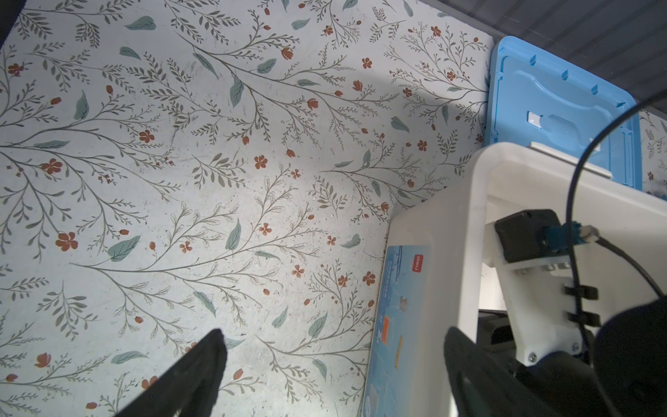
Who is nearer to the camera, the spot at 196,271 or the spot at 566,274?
spot at 566,274
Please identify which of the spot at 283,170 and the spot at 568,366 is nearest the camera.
spot at 568,366
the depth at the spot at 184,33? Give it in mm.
296
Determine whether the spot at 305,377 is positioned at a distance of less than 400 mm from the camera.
Yep.
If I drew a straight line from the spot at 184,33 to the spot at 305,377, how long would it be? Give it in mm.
421
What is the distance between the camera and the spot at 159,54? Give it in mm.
285
